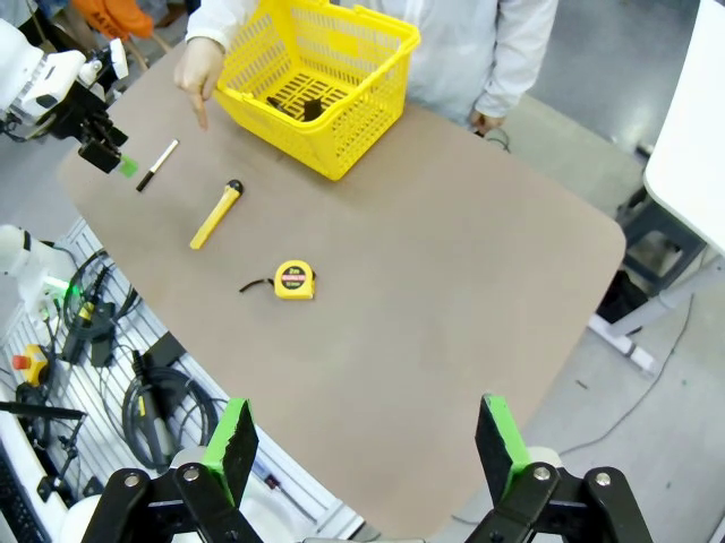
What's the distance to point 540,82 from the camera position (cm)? 185.6 centimetres.
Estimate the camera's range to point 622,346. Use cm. 132.4 centimetres.
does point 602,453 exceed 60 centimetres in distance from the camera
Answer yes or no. Yes.
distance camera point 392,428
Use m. 0.538 metres.
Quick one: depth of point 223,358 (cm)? 60.8 centimetres.
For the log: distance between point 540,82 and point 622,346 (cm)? 140.4 centimetres.
